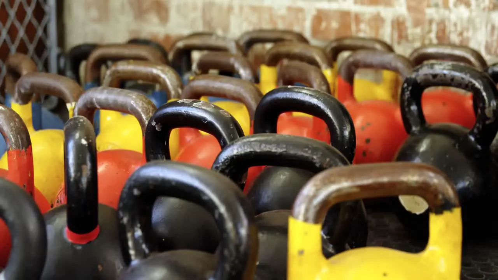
<question>When you look at this picture and think about how far things are from the camera, which would you say is nearer, the rusty metal handle at (373, 188) or the weathered brick at (331, 24)? Reply in plain English.</question>
<answer>Should be the rusty metal handle.</answer>
<question>Camera-wise, the black painted handle at (199, 195) or point (57, 30), which is closer? Reply in plain English.</question>
<answer>Should be the black painted handle at (199, 195).</answer>
<question>how much farther is point (117, 160) compared to the yellow kettlebell at (374, 256)
Reply in plain English.</question>
<answer>About 52 cm.</answer>
